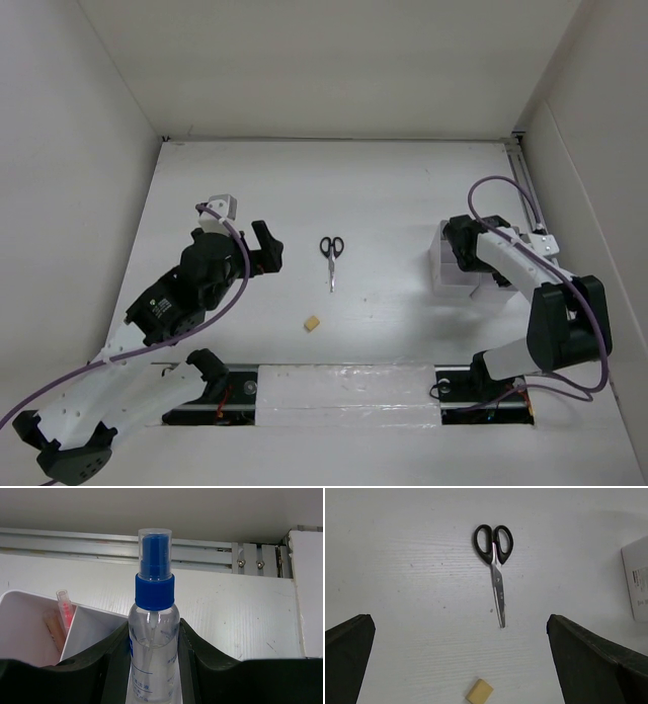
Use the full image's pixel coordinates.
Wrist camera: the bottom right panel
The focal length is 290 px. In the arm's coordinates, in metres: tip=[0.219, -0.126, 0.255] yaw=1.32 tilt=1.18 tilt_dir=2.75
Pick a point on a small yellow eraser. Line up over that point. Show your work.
Small yellow eraser: at (481, 692)
Where the gripper would land: (405, 650)
Offset right in the picture ≈ 0.100 m
Offset up in the picture ≈ -0.053 m
Picture right, in the arm's axes = (cos(yaw), sin(yaw)) = (cos(1.32), sin(1.32)) = (0.248, 0.969)
Picture up, in the arm's axes = (-sin(yaw), cos(yaw)) = (-0.969, 0.248)
Move = offset right * picture right + offset up * picture up = 0.100 * (0.248, 0.969) + (-0.053) * (-0.969, 0.248) = (0.076, 0.084) m
Target = tip + move = (0.219, -0.126) + (0.076, 0.084) = (0.295, -0.042) m
Length of the move = sqrt(0.076^2 + 0.084^2) = 0.113 m
Already lined up (within 0.02 m)? 0.113 >= 0.02, so no
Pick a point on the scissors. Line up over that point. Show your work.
Scissors: at (496, 581)
Where the gripper would land: (405, 650)
Offset right in the picture ≈ 0.126 m
Offset up in the picture ≈ 0.103 m
Picture right, in the arm's axes = (cos(yaw), sin(yaw)) = (cos(1.32), sin(1.32)) = (0.248, 0.969)
Picture up, in the arm's axes = (-sin(yaw), cos(yaw)) = (-0.969, 0.248)
Move = offset right * picture right + offset up * picture up = 0.126 * (0.248, 0.969) + 0.103 * (-0.969, 0.248) = (-0.069, 0.148) m
Target = tip + move = (0.219, -0.126) + (-0.069, 0.148) = (0.150, 0.022) m
Length of the move = sqrt((-0.069)^2 + 0.148^2) = 0.163 m
Already lined up (within 0.02 m)? 0.163 >= 0.02, so no
